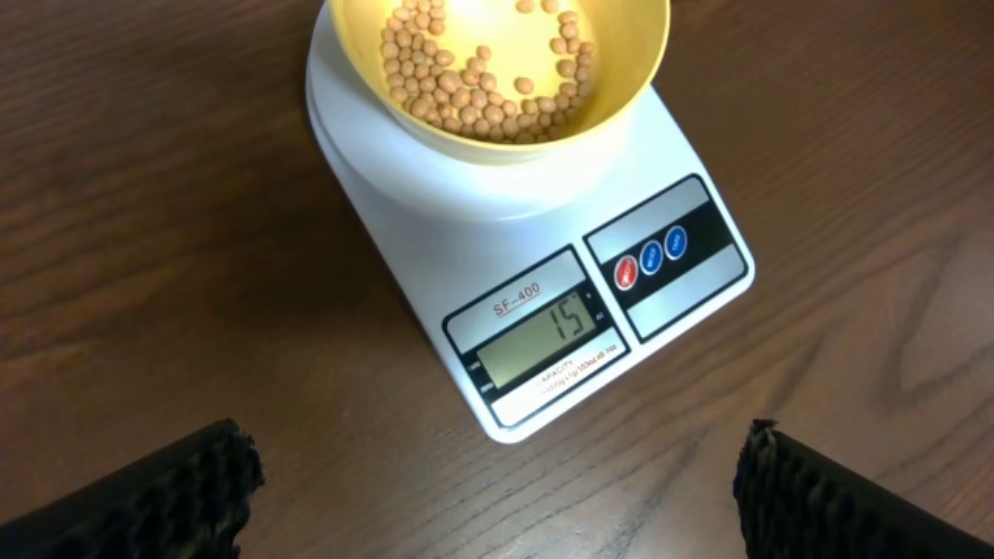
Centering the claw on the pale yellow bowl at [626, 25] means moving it 5.0 centimeters right and 7.5 centimeters up.
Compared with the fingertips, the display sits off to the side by 2.0 centimeters right.
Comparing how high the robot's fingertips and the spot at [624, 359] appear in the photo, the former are lower.
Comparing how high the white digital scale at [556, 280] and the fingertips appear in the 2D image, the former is higher.
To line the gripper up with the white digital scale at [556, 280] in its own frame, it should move 2.5 centimeters right and 2.5 centimeters down.
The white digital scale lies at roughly 22.1 centimeters from the camera.
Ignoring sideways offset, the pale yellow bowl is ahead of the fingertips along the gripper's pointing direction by 15.2 centimeters.
